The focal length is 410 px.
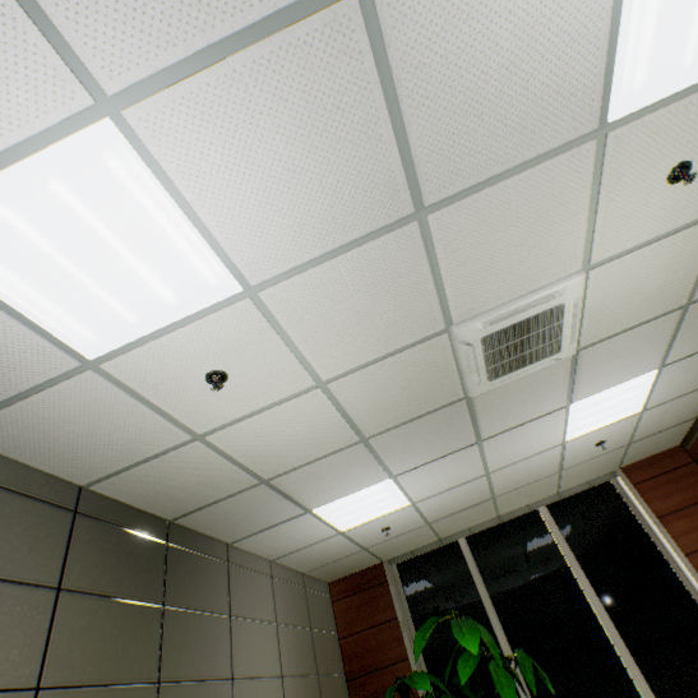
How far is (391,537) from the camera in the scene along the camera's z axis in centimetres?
608

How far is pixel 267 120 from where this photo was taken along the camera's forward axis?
161 centimetres

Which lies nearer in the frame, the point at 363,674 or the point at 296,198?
the point at 296,198

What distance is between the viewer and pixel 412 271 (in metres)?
2.39

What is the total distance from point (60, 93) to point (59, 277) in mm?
818

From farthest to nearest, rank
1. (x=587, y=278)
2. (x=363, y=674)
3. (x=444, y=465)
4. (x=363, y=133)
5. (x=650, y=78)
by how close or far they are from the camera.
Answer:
1. (x=363, y=674)
2. (x=444, y=465)
3. (x=587, y=278)
4. (x=650, y=78)
5. (x=363, y=133)

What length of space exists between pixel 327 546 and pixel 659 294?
4.79 metres

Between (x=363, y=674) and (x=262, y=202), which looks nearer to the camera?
(x=262, y=202)

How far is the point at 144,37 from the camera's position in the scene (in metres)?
1.34

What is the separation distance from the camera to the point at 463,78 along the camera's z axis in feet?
5.45

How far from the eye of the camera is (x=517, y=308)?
111 inches

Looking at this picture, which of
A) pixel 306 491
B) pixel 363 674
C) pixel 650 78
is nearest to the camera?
pixel 650 78

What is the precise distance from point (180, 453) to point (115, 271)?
5.59 feet

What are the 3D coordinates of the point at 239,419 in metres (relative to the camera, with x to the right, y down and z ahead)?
(-0.81, 0.51, 3.06)

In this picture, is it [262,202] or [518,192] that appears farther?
[518,192]

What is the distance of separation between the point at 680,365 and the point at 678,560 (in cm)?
319

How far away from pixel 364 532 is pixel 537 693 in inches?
120

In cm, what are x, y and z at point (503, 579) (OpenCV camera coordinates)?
(234, 347, 630)

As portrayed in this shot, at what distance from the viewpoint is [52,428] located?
2.63m

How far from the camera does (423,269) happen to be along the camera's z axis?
2.40 metres

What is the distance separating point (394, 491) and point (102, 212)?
13.5 ft

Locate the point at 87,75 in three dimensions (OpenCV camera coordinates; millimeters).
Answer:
(-905, -948, 1390)

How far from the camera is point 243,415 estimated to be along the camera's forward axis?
3016 mm
